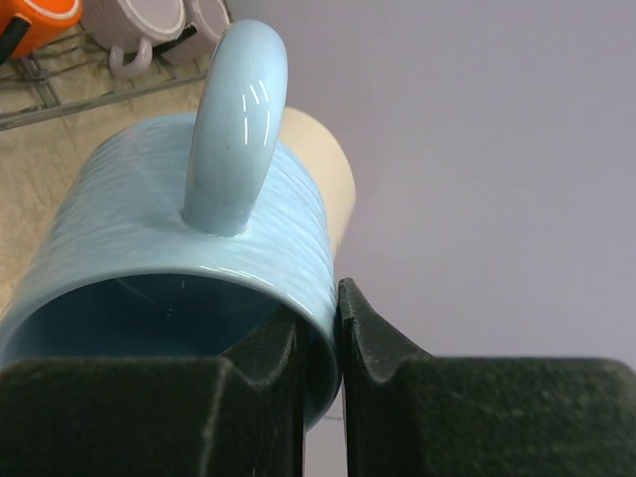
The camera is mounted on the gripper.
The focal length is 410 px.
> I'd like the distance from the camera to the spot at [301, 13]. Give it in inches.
about 24.1 inches
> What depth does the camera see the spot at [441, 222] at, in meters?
about 0.587 meters
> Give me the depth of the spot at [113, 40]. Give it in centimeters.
about 49.2 centimeters
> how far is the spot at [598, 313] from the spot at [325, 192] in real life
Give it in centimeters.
about 39.3 centimeters
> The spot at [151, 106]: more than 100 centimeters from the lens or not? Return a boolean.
false
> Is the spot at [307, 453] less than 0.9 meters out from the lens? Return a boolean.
true
